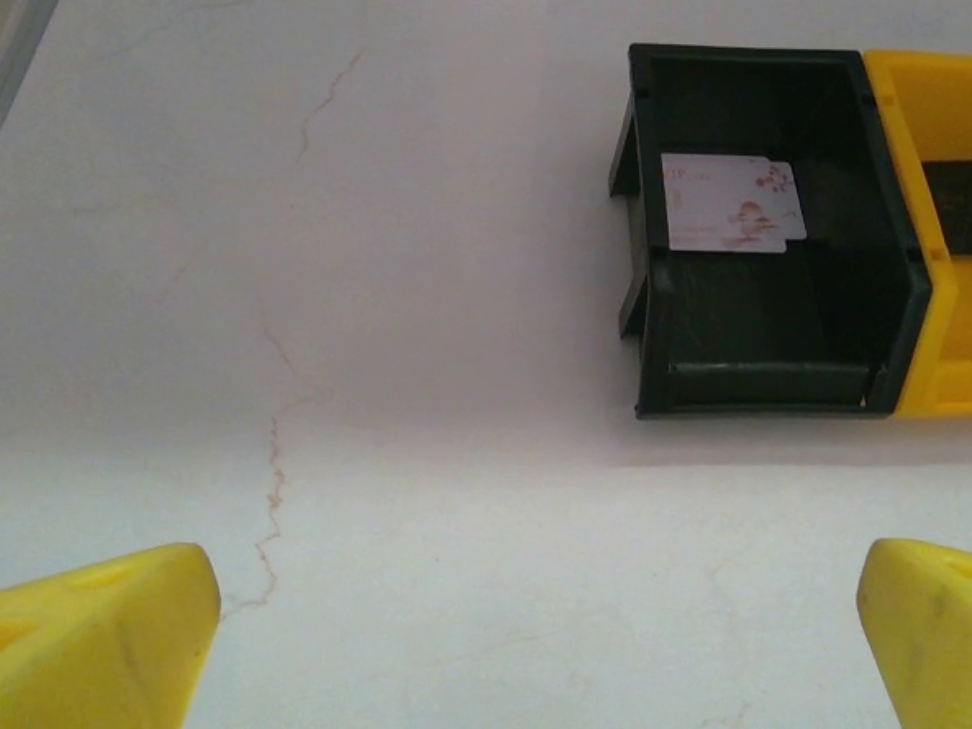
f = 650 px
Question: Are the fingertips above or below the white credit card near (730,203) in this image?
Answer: below

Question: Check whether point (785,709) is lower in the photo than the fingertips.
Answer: yes

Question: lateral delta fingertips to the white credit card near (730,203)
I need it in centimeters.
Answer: right: 11.3 cm

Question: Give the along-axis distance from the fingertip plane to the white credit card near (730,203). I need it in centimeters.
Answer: 29.5 cm

